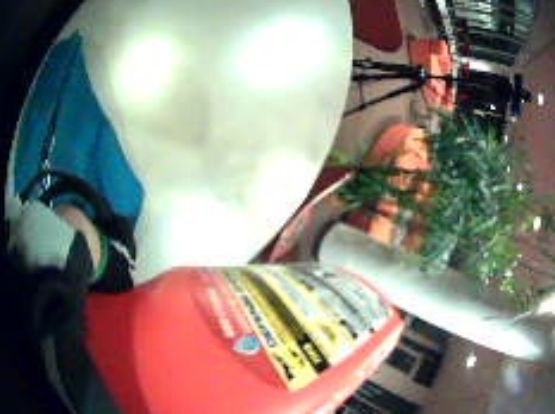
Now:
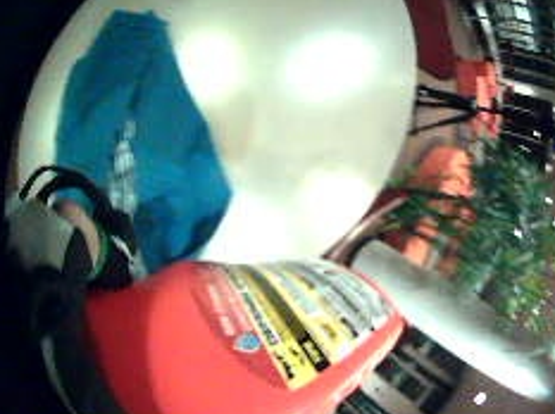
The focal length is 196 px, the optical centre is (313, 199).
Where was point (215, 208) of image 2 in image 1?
[129, 208]
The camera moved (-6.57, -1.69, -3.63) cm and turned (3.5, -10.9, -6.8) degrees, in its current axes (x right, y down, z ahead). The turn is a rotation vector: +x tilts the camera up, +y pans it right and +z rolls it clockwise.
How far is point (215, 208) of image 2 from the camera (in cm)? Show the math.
Same point in image 1: (129, 208)
Lens distortion: too large to triangulate
Depth by eye ≈ 24.2 cm
